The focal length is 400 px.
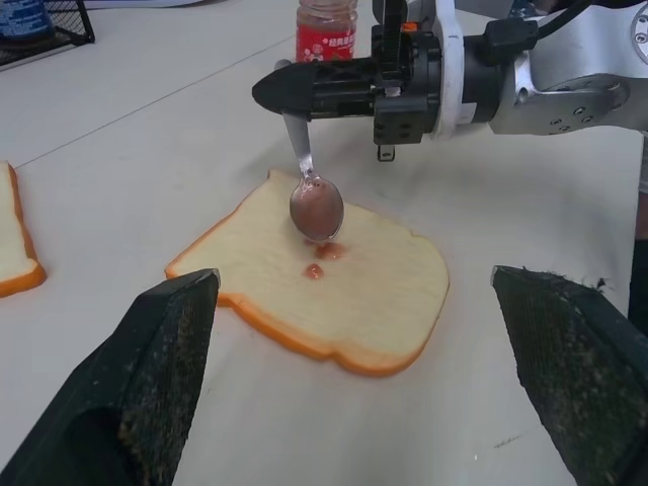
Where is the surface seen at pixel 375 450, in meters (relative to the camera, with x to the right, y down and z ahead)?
(0.022, 0.089, 0.172)

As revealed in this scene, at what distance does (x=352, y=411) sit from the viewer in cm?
18.3

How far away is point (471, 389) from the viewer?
0.20m

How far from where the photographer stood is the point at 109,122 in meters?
0.34

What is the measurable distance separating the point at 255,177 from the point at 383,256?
4.67 inches

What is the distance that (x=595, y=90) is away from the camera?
8.29 inches

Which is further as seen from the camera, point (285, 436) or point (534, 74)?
point (534, 74)

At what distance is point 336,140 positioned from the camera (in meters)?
0.34

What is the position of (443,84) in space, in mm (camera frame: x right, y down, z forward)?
(63, -86, 213)

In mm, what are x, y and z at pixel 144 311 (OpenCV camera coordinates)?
(-33, 12, 73)

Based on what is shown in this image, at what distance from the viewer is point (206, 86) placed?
39.3 cm

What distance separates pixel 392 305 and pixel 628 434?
15.7 cm

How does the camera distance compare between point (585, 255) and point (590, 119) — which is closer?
point (590, 119)

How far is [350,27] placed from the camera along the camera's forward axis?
376mm

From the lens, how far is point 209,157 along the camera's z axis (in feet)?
1.02

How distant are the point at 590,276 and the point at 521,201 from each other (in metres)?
0.07

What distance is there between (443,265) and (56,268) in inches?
8.81

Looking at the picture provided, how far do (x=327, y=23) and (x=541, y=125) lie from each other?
22.4 cm

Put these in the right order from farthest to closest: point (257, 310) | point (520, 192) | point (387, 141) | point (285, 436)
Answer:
point (520, 192) > point (387, 141) > point (257, 310) > point (285, 436)

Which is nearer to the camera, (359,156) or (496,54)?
(496,54)

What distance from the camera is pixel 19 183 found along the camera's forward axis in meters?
0.27

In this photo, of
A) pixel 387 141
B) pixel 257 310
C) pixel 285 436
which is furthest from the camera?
pixel 387 141

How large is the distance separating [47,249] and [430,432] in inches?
9.20
